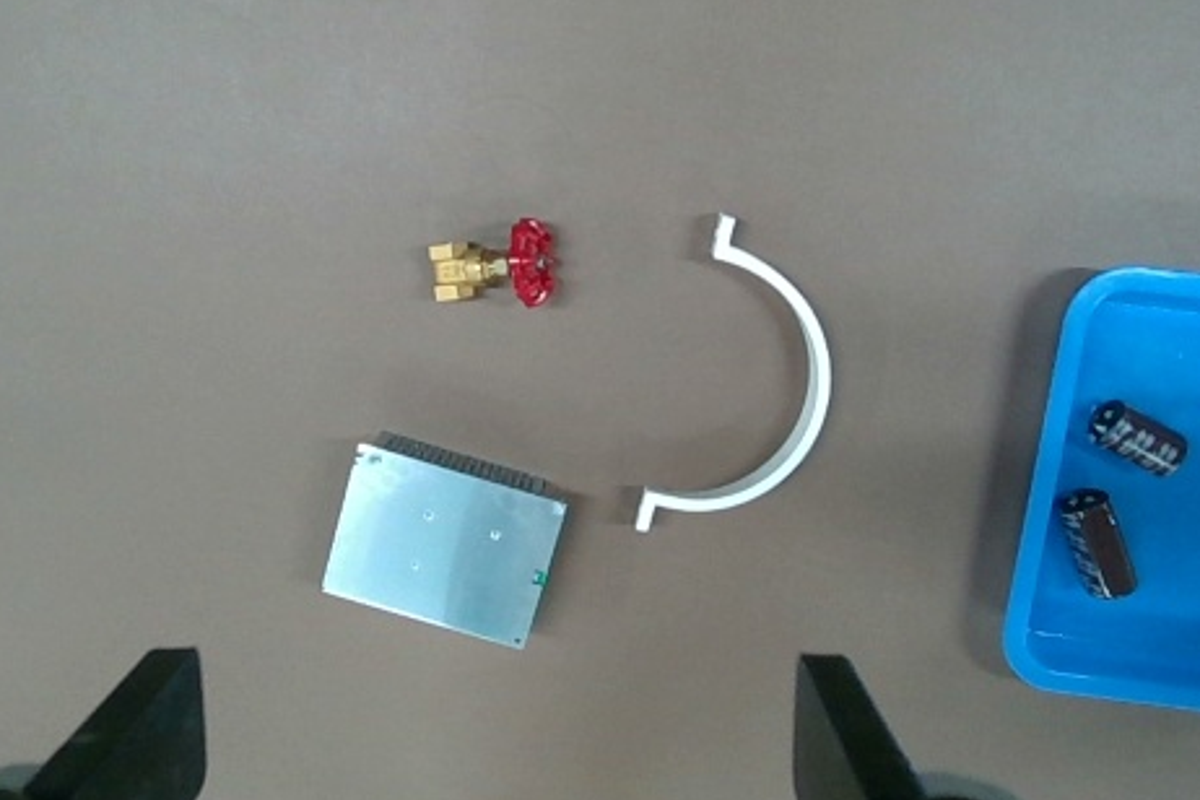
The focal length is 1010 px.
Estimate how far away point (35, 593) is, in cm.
66.6
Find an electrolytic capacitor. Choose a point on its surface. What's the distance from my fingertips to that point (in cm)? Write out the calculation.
Where the fingertips would meet: pixel (498, 708), depth ≈ 16.4 cm
Electrolytic capacitor: pixel (1120, 432), depth ≈ 59.5 cm
Ahead = object depth - fingertip depth = 59.5 - 16.4 = 43.1 cm
Right of the fingertips ≈ 34.3 cm
Down from the fingertips ≈ 0.0 cm
Straight-line distance = sqrt(ahead^2 + right^2 + down^2) = sqrt(43.1^2 + 34.3^2 + 0.0^2) = 55.1 cm
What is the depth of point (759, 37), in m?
0.594
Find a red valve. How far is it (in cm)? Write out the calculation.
Pixel: (533, 258)
Edge pixels: (532, 219), (532, 305)
Span in pixels = 305 - 219 = 86 px
True span ≈ 4.9 cm
Depth = focal length * true span / span in pixels = 1010 * 4.9 / 86 = 57.5 cm
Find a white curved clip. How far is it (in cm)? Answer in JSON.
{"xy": [728, 497], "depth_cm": 61.0}
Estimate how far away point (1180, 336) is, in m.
0.606
